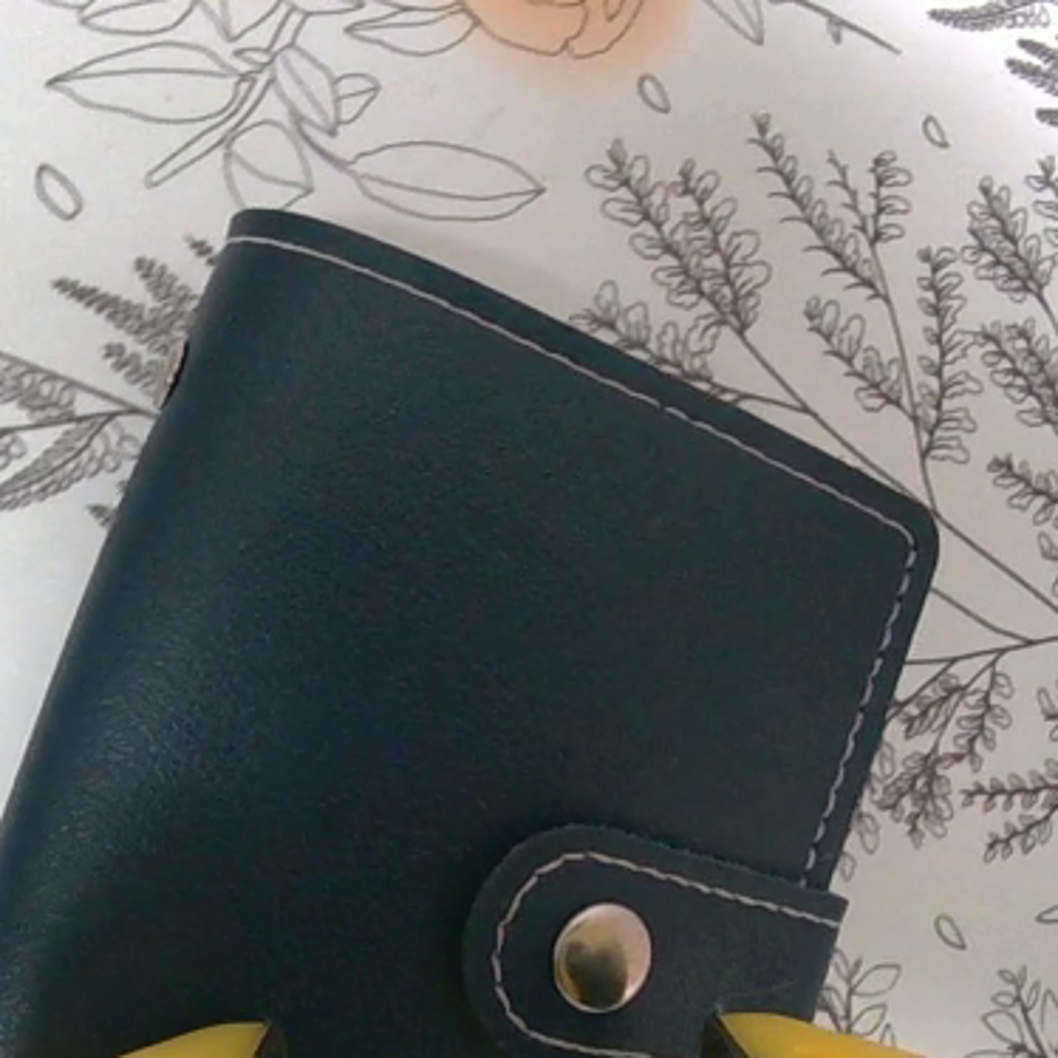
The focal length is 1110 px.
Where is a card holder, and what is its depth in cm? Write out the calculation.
Location: (482, 637)
Opposite edges: (55, 678), (821, 980)
Size in the image = √((821 − 55)² + (980 − 678)²) = 823 px
Real size ≈ 7.7 cm
Depth = focal length × real size ÷ size in the image = 1110 × 7.7 ÷ 823 = 10.4 cm
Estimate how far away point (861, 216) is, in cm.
13.2
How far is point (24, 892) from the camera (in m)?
0.088
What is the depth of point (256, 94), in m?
0.112
